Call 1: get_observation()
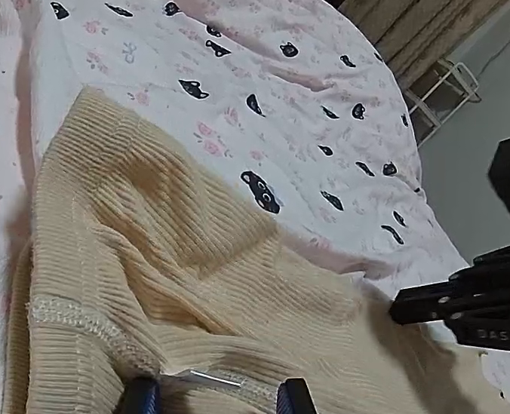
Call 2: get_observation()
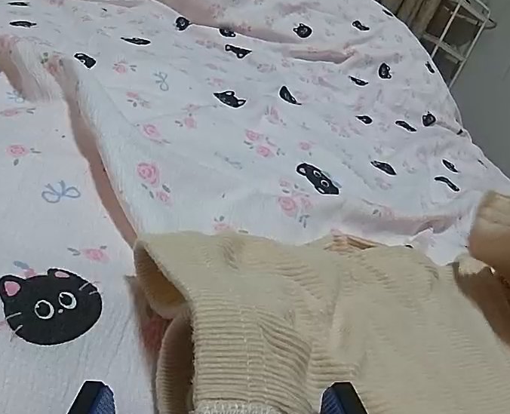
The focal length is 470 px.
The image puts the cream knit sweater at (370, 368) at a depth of 15cm.
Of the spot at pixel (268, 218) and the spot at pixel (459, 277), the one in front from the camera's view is the spot at pixel (268, 218).
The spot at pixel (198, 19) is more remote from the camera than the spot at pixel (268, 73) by 16cm.
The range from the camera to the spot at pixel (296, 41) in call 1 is 76cm.
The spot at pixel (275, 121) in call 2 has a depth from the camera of 39cm.
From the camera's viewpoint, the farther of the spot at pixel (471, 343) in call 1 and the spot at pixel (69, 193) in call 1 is the spot at pixel (471, 343) in call 1.
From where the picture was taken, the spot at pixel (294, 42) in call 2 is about 73cm away.
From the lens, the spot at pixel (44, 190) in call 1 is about 12cm away.
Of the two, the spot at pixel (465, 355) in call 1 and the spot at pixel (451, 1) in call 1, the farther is the spot at pixel (451, 1) in call 1.
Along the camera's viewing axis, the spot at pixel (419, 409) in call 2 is 15cm out.
